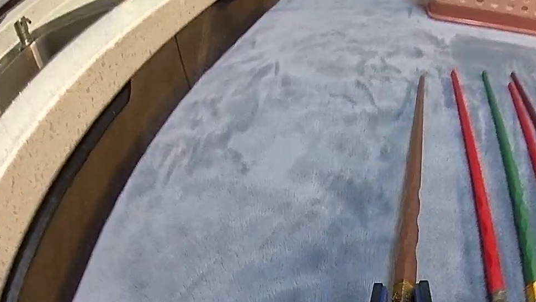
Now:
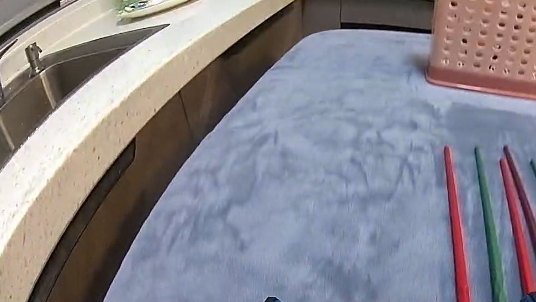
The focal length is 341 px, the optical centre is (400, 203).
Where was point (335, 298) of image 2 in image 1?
[347, 212]
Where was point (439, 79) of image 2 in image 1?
[442, 14]
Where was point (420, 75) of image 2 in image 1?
[422, 11]
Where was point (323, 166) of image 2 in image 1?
[328, 90]
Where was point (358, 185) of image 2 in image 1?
[365, 105]
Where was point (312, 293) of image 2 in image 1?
[321, 209]
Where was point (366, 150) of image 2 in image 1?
[371, 74]
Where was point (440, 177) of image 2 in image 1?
[449, 98]
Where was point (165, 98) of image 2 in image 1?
[161, 40]
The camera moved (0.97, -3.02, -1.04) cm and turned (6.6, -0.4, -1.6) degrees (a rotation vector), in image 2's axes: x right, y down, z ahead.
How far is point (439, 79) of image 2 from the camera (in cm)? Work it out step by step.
Same point in image 1: (442, 14)
Lens distortion: too large to triangulate
Depth ≈ 39.4 cm
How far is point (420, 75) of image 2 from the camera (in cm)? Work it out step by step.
Same point in image 1: (422, 11)
Lens distortion: too large to triangulate
Depth ≈ 40.9 cm
